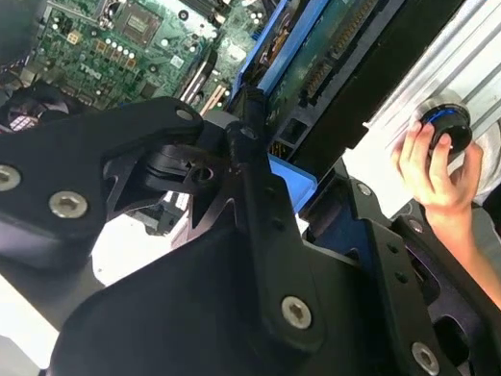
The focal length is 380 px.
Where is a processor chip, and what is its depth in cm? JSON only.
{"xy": [138, 24], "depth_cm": 42.3}
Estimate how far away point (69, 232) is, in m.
0.063
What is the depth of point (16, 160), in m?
0.069
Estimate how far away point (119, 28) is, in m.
0.426
